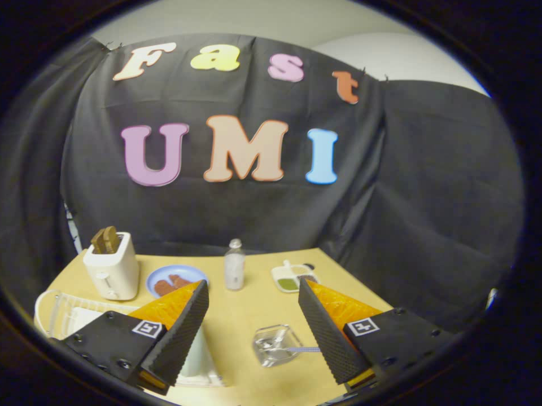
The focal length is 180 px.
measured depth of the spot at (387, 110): 92.9 centimetres
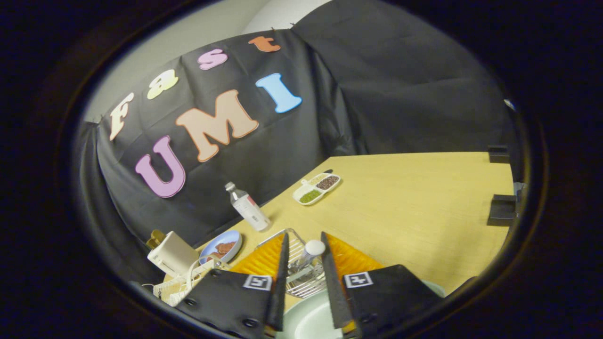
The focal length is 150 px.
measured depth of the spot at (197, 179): 65.9 centimetres
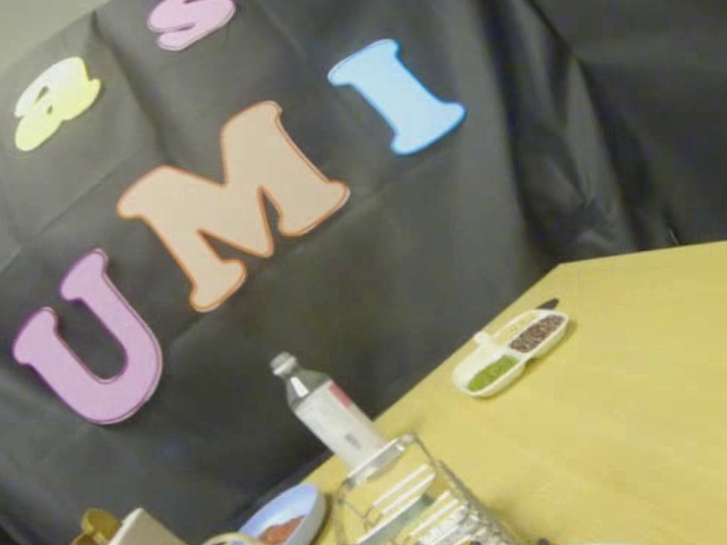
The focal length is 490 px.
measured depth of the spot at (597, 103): 100.4 centimetres
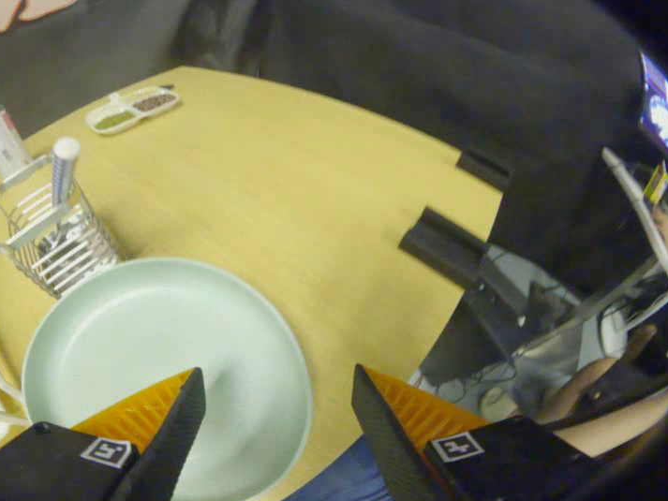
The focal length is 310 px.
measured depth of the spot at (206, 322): 20.0 centimetres
